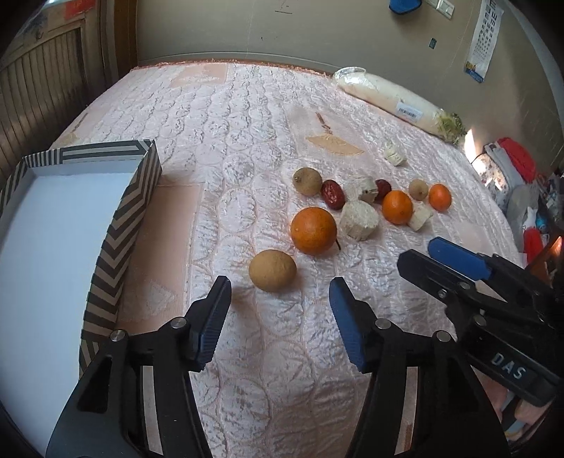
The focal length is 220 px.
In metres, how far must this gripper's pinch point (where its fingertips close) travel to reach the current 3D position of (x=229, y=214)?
0.067

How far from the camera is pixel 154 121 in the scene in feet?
0.714

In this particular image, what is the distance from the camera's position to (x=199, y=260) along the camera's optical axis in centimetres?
13.7

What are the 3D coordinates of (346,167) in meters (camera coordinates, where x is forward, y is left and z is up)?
(0.224, -0.074, 0.069)

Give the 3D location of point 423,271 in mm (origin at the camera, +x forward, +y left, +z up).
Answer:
(106, -85, -24)

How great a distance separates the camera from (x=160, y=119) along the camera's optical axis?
0.721 ft

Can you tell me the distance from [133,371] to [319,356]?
0.343 feet

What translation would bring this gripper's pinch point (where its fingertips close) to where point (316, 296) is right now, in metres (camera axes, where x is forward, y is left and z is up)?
(0.009, -0.025, -0.010)

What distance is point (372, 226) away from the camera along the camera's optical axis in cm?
15.8

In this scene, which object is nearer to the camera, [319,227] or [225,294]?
[225,294]

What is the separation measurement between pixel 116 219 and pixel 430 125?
21.00 inches

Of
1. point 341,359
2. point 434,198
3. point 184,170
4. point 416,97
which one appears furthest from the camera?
point 416,97

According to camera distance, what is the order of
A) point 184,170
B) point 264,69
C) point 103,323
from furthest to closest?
point 264,69
point 184,170
point 103,323

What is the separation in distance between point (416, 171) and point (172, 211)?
30.9 cm

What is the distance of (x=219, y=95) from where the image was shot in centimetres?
27.1

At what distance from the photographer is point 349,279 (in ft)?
0.495

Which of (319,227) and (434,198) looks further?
(434,198)

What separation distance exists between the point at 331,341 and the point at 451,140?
0.521 m

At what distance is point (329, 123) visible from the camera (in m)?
0.276

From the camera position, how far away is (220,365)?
10.4 cm

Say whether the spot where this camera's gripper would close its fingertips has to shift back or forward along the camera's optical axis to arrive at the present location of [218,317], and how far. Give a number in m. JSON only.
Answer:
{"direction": "back", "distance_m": 0.037}

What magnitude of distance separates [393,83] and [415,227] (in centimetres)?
34.7

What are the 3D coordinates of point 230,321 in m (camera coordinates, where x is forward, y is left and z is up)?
(0.120, 0.029, -0.055)

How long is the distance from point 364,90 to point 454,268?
37.4cm

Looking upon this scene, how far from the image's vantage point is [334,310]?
0.369ft

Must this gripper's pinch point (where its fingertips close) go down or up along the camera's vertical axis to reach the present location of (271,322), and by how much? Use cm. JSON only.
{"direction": "down", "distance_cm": 2.2}

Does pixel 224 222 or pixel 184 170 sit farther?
pixel 184 170
